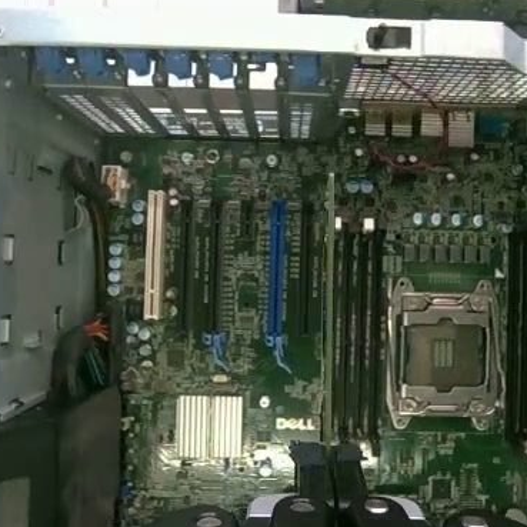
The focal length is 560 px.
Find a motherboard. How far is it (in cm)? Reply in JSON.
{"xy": [362, 287], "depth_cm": 38.4}
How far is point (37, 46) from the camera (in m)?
0.240
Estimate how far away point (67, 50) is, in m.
0.272
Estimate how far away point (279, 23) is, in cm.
23.9
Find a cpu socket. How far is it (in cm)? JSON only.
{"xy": [444, 334], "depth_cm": 38.3}
